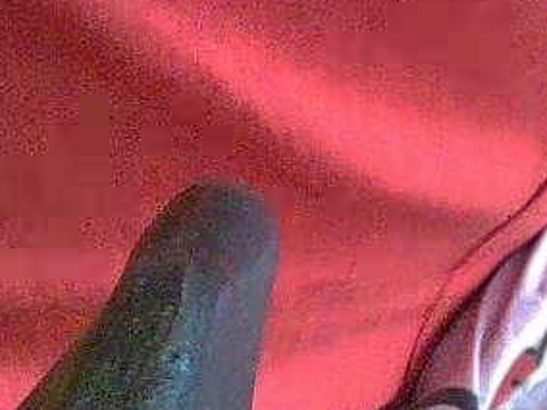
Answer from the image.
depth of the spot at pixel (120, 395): 6 cm
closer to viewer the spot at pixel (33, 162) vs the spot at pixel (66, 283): the spot at pixel (33, 162)
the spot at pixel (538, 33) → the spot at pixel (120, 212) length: 9 cm
